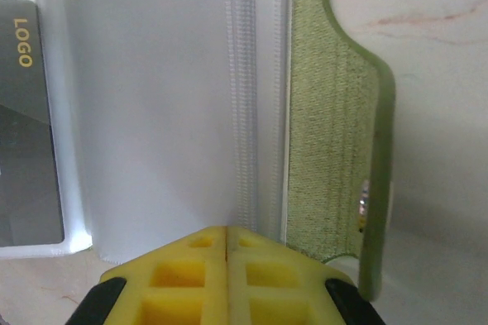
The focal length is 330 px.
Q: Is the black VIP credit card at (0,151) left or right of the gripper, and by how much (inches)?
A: 3.0 inches left.
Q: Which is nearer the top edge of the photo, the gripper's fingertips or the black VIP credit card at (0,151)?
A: The black VIP credit card at (0,151).
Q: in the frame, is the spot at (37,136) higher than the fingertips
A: Yes.
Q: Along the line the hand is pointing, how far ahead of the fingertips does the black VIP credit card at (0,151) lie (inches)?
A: ~1.0 inches.
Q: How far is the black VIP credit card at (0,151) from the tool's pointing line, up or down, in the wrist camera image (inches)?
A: 0.6 inches up.
